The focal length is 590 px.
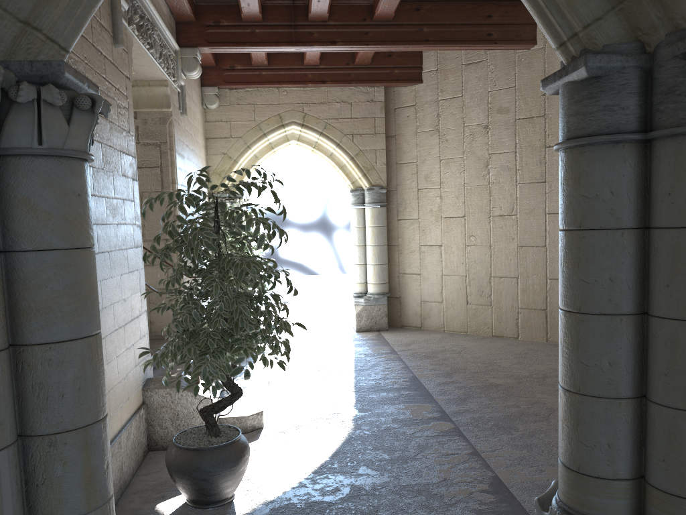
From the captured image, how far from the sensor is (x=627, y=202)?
1.57 m

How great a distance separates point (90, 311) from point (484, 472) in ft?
7.54

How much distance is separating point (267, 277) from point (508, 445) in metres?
1.73

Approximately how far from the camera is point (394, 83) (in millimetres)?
6935

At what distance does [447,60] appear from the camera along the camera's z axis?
22.1 feet

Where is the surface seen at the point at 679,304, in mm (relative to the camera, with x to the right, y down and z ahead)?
(850, 49, 1498)

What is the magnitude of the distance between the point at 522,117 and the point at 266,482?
480cm

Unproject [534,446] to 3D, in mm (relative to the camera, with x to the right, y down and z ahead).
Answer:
(1116, 939, 3463)

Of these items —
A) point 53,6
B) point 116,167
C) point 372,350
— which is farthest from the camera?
point 372,350

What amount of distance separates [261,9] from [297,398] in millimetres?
3329

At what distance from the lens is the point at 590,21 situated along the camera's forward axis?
60.5 inches

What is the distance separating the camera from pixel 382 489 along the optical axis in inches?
117

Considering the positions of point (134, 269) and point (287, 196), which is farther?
point (287, 196)

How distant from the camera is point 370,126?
7.10m

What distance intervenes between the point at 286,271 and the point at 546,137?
4254 millimetres

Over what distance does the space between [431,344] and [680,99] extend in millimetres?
5100

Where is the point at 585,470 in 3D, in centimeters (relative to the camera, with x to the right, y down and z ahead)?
(69, 53, 169)

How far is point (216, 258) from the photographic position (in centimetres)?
291

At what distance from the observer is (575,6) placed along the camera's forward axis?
60.3 inches

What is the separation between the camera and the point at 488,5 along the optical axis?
5.48 meters

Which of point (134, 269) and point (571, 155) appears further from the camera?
point (134, 269)

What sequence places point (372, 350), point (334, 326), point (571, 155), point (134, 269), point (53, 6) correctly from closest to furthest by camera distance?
point (53, 6) < point (571, 155) < point (134, 269) < point (372, 350) < point (334, 326)

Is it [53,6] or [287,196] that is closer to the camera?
[53,6]
